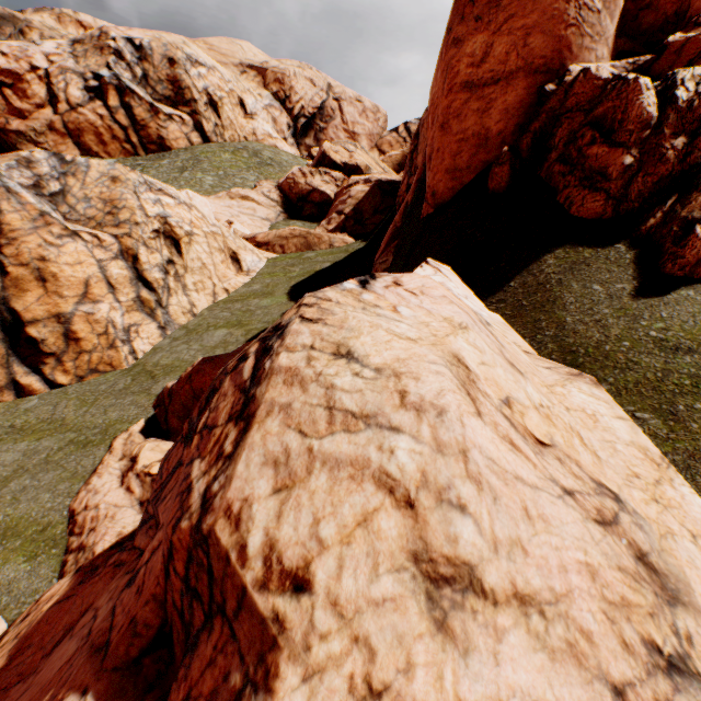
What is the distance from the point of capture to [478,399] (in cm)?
252

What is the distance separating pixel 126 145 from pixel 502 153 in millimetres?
54684

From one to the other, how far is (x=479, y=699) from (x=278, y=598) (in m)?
1.03

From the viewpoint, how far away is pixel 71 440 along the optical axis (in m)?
9.77

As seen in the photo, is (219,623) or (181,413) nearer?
(219,623)

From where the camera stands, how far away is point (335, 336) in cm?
282

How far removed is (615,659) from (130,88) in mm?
61203

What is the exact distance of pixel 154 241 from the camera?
14.9 metres

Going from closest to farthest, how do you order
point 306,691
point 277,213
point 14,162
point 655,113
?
point 306,691, point 655,113, point 14,162, point 277,213

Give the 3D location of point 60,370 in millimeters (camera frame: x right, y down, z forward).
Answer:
(-10138, 709, 12266)

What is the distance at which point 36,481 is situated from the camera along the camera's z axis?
28.3 ft

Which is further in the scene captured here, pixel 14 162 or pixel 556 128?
pixel 14 162

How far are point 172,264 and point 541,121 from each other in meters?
14.7

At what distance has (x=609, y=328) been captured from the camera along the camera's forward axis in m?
4.53

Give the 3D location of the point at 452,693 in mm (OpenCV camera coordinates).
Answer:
(466, 1562, 1595)

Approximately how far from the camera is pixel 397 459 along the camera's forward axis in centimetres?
206

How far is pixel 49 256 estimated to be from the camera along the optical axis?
12430 millimetres

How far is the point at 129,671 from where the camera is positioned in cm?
230

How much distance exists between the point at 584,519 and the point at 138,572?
353cm

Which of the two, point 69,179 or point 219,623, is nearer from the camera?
point 219,623

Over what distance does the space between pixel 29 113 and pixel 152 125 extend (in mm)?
13006

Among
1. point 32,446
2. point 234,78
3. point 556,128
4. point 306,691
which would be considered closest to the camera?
point 306,691

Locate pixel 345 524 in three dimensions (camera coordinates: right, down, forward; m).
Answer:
(-0.03, 0.94, 1.90)
